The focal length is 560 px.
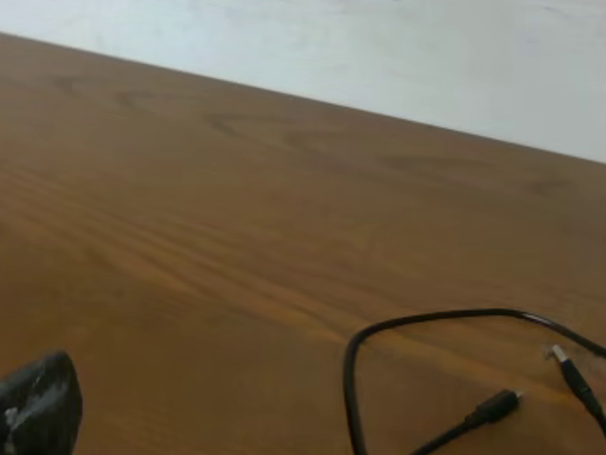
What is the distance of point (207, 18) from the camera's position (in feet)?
2.13

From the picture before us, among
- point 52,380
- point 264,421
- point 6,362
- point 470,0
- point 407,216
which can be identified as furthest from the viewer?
point 470,0

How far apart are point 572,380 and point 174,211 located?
303mm

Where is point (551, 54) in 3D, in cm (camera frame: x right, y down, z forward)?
(24.5, -17.0, 52.5)

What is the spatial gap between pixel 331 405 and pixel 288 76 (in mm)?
442

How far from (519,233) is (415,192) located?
3.76 inches

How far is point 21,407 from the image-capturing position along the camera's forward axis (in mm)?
84

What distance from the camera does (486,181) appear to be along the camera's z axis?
51.1cm

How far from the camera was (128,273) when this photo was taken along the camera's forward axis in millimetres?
381

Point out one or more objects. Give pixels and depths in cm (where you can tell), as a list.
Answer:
- black cable (348,390)
- plug (494,405): 30.0 cm

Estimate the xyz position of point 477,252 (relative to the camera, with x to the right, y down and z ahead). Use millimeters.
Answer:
(134, 19, 420)

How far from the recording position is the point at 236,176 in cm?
49.4

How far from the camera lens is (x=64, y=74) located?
66.8cm

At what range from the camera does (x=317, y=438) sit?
0.930 feet

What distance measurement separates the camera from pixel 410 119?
61.8 centimetres

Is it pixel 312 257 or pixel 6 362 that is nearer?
pixel 6 362

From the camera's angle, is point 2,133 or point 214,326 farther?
point 2,133
